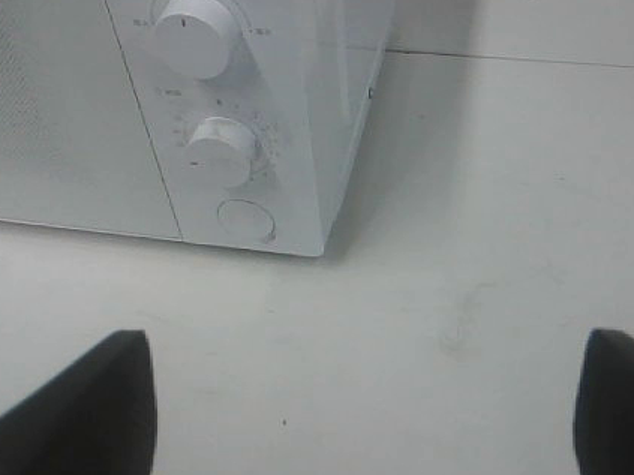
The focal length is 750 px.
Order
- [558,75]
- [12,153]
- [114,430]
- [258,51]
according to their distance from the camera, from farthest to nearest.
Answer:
[558,75]
[12,153]
[258,51]
[114,430]

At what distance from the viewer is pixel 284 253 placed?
0.474 m

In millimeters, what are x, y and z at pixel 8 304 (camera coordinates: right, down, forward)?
(-192, 41, 487)

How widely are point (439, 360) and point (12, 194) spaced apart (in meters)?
0.287

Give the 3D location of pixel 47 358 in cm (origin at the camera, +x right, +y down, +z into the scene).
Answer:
(-15.7, 7.0, 45.7)

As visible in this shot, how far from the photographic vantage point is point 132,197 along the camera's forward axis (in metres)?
0.465

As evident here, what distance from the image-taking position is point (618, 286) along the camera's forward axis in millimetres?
454

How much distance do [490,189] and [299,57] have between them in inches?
8.49

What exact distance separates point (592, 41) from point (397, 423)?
39.4 centimetres

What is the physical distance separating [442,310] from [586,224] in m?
0.121

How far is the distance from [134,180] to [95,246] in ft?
0.272

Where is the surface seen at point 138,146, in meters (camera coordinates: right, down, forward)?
(-0.101, -0.052, 0.428)

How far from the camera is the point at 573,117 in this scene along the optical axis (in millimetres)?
561

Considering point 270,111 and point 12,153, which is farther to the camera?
point 12,153

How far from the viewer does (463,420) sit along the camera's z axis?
1.330ft

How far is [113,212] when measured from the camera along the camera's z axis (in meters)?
0.481

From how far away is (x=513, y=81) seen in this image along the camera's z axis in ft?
1.958

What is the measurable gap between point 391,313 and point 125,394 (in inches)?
13.82

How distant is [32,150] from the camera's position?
1.486 feet

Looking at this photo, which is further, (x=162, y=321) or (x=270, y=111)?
(x=162, y=321)

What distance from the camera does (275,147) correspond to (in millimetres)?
403

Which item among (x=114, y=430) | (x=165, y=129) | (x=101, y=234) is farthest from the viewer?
(x=101, y=234)

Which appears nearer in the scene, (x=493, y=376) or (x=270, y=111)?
(x=270, y=111)
